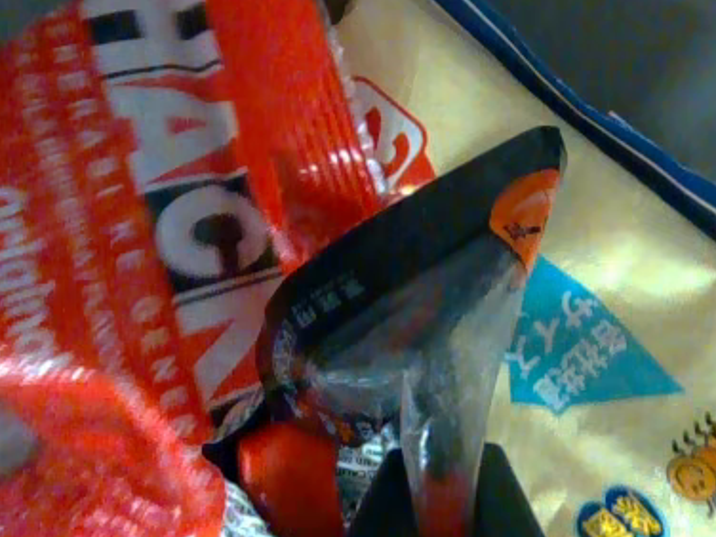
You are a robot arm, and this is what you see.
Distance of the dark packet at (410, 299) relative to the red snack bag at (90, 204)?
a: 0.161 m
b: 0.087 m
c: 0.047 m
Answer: c: 0.047 m
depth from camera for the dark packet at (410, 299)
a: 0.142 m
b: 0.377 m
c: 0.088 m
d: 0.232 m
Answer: c: 0.088 m
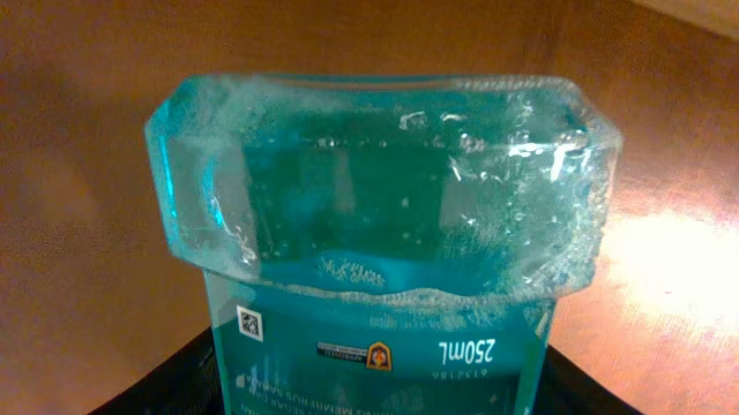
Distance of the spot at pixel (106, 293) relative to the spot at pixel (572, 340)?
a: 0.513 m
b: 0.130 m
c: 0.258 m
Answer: c: 0.258 m
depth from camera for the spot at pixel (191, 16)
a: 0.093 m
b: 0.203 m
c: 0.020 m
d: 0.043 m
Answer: b: 0.203 m
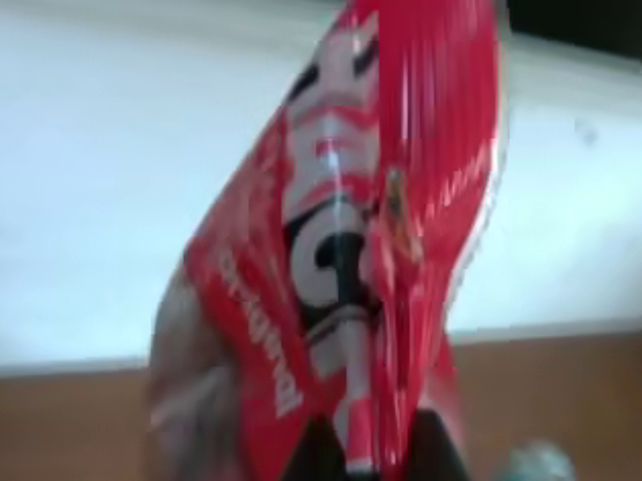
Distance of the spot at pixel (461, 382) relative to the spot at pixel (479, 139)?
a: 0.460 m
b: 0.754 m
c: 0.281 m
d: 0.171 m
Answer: b: 0.754 m
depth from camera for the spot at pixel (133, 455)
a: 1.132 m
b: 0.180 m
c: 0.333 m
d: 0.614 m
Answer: d: 0.614 m
